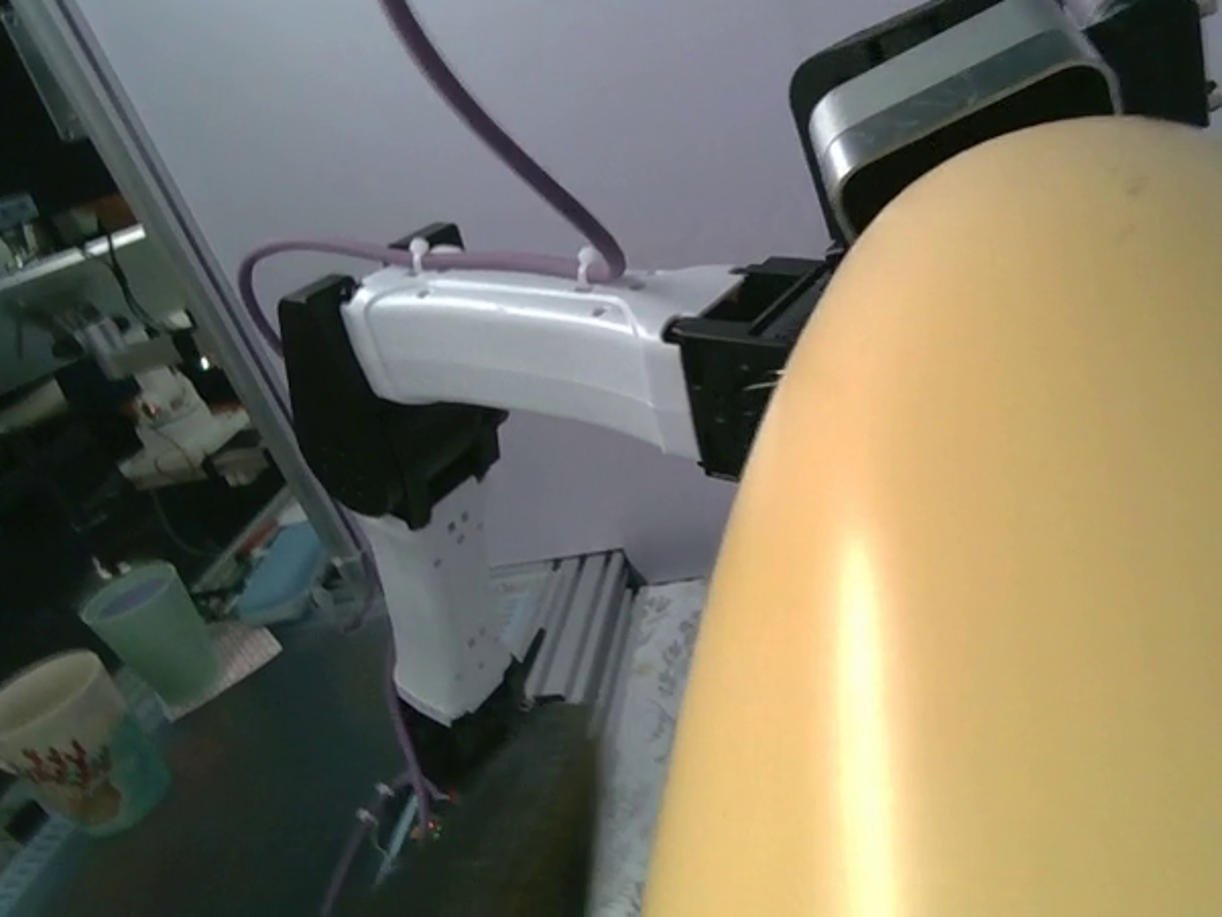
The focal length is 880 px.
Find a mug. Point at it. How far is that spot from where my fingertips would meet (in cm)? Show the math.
Where the fingertips would meet: at (743, 747), depth ~ 9.5 cm
Mug: at (53, 732), depth ~ 69.7 cm
Ahead = object depth - fingertip depth = 69.7 - 9.5 = 60.2 cm
Right of the fingertips ~ -54.4 cm
Down from the fingertips ~ 20.5 cm
Straight-line distance = sqrt(ahead**2 + right**2 + down**2) = sqrt(60.2**2 + (-54.4)**2 + 20.5**2) = 83.7 cm
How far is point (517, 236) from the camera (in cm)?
77.5
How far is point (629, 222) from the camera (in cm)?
75.9
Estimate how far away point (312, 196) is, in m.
0.773
